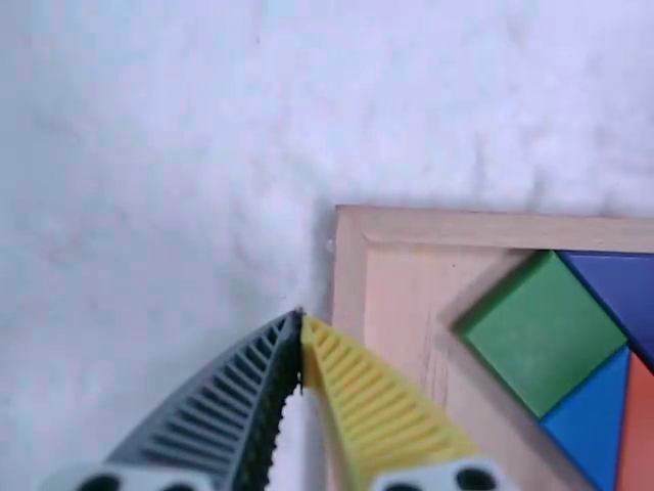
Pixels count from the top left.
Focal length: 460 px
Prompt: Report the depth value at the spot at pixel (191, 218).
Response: 122 millimeters

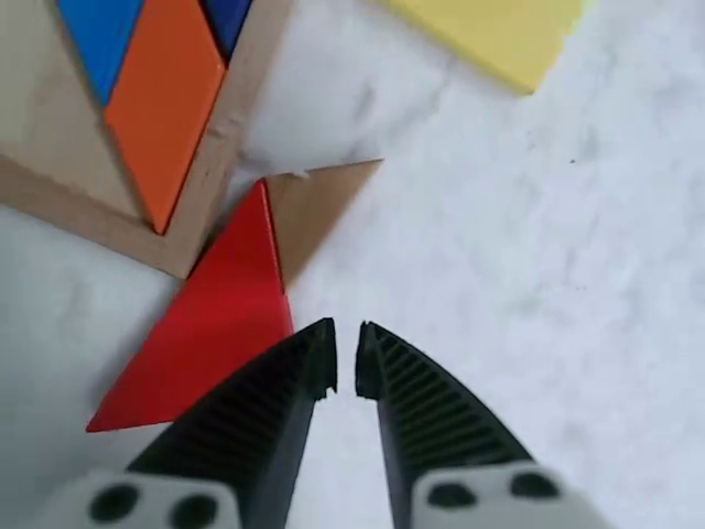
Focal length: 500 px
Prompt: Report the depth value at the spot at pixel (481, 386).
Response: 162 millimeters

